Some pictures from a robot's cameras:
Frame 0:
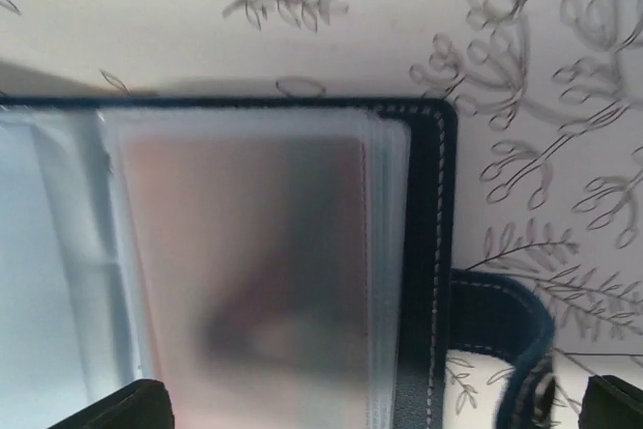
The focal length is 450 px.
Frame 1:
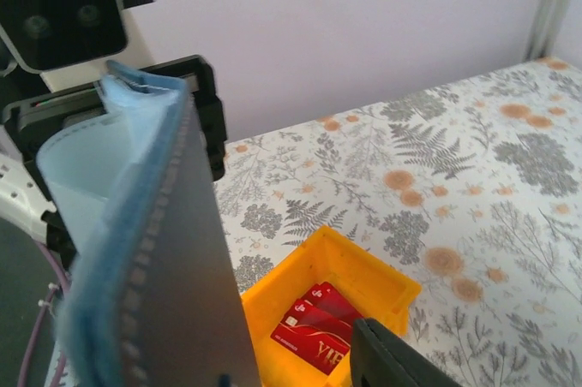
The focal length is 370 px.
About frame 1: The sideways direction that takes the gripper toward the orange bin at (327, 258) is right.
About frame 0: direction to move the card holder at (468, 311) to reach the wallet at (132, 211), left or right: left
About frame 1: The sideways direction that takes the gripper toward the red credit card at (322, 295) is right.
